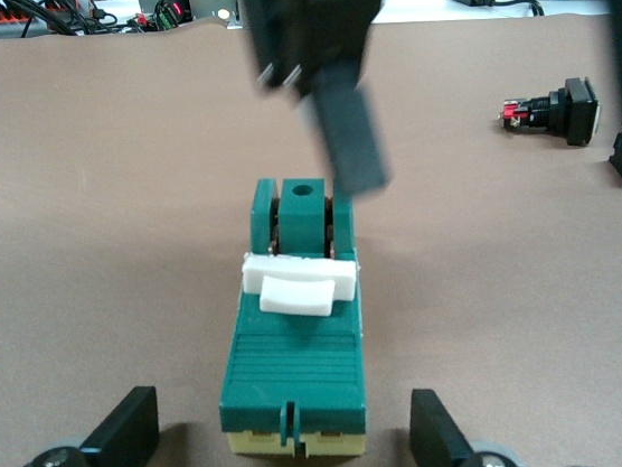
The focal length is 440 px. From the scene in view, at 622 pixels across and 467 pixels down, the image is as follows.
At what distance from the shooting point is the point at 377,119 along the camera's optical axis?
0.366m

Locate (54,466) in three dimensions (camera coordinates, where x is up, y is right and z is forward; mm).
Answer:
(-56, -62, 101)

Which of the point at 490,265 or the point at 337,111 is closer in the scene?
the point at 337,111

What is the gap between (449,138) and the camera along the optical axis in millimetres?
334

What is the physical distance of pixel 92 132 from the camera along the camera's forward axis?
361mm

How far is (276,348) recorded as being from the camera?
0.461ft

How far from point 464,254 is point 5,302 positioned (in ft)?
0.744

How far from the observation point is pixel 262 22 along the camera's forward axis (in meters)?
0.170

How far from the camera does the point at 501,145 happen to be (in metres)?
0.322

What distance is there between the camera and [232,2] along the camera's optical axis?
71.1 cm

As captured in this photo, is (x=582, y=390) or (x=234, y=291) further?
(x=234, y=291)

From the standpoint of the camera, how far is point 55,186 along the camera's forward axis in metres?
0.292

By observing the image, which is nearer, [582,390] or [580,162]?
[582,390]

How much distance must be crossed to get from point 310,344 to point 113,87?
417 mm

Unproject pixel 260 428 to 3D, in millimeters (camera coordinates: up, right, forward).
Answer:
(-59, -15, 129)

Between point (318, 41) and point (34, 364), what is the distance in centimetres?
16.9

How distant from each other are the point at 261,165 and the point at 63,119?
210 millimetres

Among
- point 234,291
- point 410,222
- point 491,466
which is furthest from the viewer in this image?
point 410,222

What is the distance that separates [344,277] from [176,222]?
5.50 inches

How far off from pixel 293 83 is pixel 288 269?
0.073 meters

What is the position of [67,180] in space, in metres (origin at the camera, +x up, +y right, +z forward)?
(0.036, -0.167, 0.297)

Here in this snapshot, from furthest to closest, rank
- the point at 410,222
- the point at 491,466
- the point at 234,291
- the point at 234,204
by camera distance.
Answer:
1. the point at 234,204
2. the point at 410,222
3. the point at 234,291
4. the point at 491,466

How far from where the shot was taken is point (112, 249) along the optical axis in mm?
234
